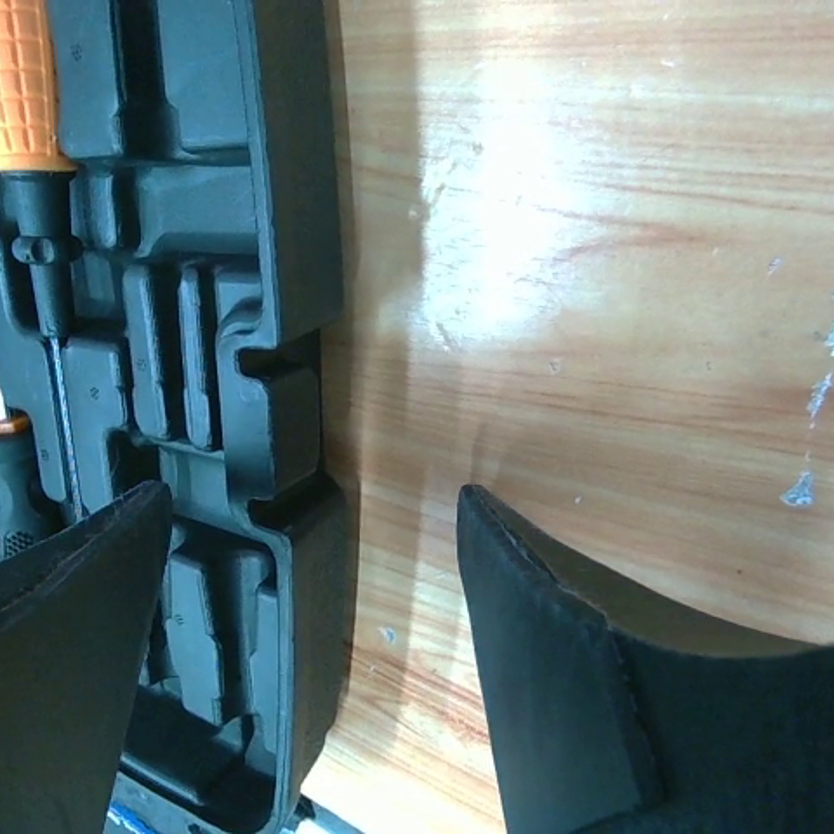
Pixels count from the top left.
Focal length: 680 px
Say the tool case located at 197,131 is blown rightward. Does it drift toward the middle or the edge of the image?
The middle.
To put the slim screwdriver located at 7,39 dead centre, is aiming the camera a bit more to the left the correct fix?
Yes.
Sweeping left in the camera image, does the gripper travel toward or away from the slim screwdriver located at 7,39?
Toward.
